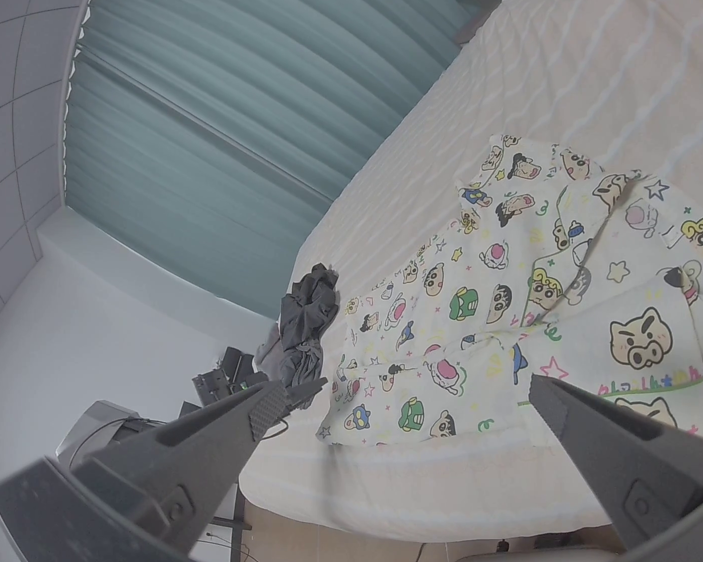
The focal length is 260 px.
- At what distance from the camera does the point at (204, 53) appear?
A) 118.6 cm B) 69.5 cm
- A) 118.6 cm
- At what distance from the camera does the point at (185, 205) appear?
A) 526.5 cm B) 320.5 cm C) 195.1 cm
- C) 195.1 cm
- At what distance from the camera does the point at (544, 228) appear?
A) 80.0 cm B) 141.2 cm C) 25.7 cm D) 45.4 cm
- C) 25.7 cm
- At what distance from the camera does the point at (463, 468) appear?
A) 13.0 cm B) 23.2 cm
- B) 23.2 cm
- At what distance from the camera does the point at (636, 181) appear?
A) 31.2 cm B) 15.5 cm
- B) 15.5 cm
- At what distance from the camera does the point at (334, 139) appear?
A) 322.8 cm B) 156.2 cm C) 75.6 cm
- B) 156.2 cm
